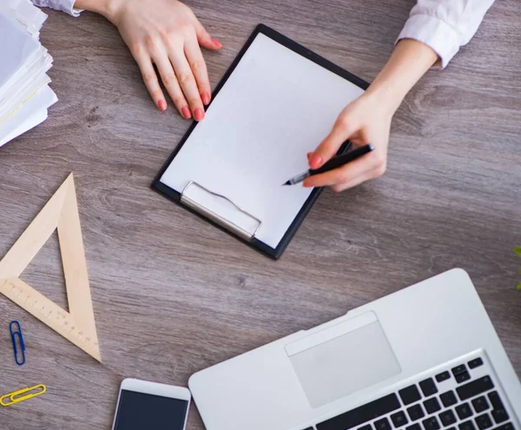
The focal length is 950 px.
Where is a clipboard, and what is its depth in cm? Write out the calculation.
Pixel: (243, 182)
Opposite edges: (215, 226), (306, 49)
Span in the image = √((306 − 215)² + (226 − 49)²) = 199 px
Real span ≈ 23.4 cm
Distance = focal length × real span ÷ span in the image = 950 × 23.4 ÷ 199 = 111.7 cm
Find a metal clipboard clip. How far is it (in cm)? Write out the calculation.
Pixel: (218, 207)
Opposite edges: (183, 189), (257, 231)
Span in the image = √((257 − 183)² + (231 − 189)²) = 85 px
Real span ≈ 9.8 cm
Distance = focal length × real span ÷ span in the image = 950 × 9.8 ÷ 85 = 109.5 cm
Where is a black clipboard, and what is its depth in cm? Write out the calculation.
Pixel: (313, 195)
Opposite edges: (224, 231), (295, 42)
Span in the image = √((295 − 224)² + (231 − 42)²) = 202 px
Real span ≈ 23.7 cm
Distance = focal length × real span ÷ span in the image = 950 × 23.7 ÷ 202 = 111.5 cm
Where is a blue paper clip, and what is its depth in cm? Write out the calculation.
Pixel: (20, 341)
Opposite edges: (14, 321), (21, 365)
Span in the image = √((21 − 14)² + (365 − 321)²) = 45 px
Real span ≈ 5.1 cm
Distance = focal length × real span ÷ span in the image = 950 × 5.1 ÷ 45 = 107.7 cm
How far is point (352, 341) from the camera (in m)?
1.08
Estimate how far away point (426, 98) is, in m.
1.14
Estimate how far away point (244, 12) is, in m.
1.16
